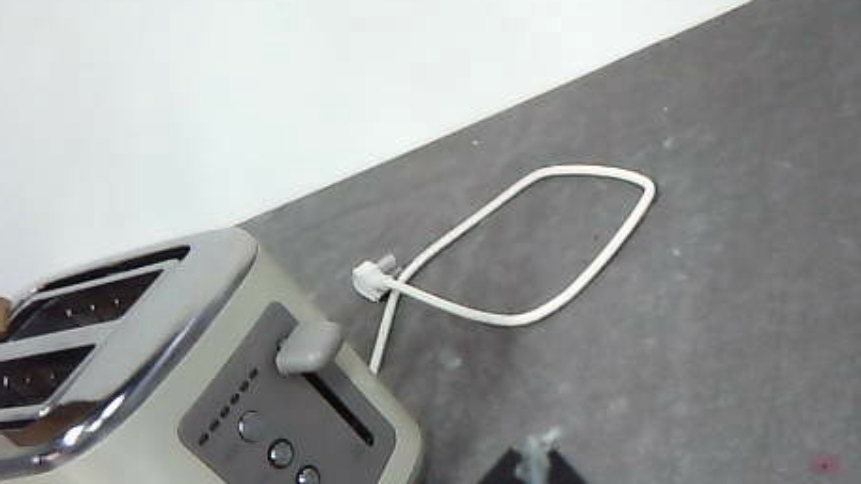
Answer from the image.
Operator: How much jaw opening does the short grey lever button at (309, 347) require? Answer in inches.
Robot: My estimate is 1.3 inches.
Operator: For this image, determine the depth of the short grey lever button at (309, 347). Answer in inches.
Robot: Maybe 15.3 inches.
